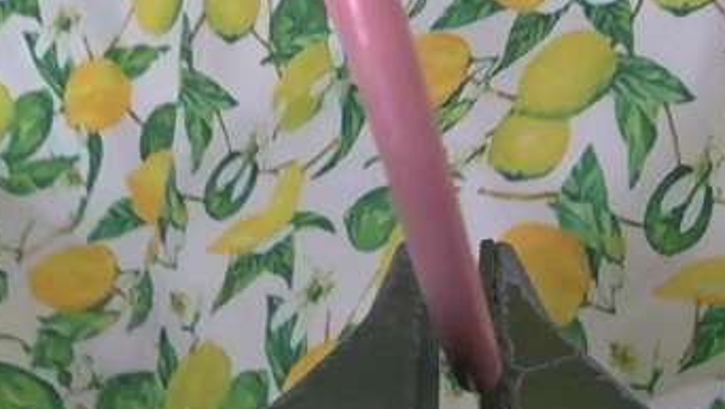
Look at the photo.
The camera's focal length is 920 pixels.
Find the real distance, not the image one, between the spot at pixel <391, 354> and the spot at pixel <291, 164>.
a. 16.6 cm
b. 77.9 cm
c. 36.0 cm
a

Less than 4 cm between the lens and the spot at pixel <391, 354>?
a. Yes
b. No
b

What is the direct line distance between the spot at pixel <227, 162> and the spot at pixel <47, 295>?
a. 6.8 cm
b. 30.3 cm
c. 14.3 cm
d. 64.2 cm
a

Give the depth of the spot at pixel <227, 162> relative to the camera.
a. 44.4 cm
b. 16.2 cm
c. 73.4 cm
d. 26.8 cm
d

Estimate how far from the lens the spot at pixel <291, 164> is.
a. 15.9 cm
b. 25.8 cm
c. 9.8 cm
b

